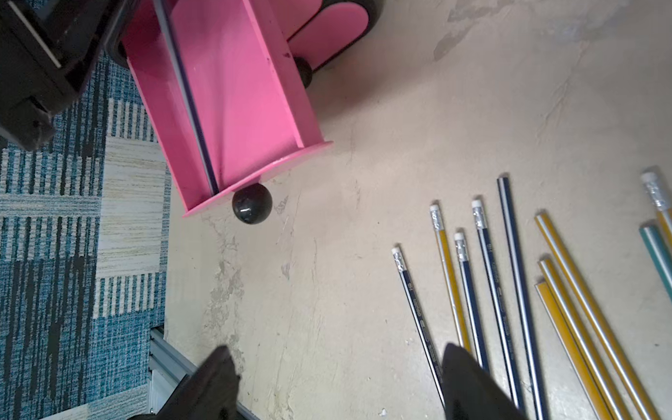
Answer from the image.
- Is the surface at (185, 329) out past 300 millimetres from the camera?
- Yes
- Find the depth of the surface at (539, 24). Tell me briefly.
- 209 millimetres.
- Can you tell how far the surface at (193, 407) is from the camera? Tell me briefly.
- That's 75 millimetres.
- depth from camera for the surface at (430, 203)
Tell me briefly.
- Roughly 266 millimetres.
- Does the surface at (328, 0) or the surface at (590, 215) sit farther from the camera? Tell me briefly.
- That's the surface at (328, 0).
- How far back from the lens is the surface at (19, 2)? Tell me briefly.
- It's 130 millimetres away.
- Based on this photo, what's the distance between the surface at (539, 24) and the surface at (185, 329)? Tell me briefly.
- 635 millimetres or so.
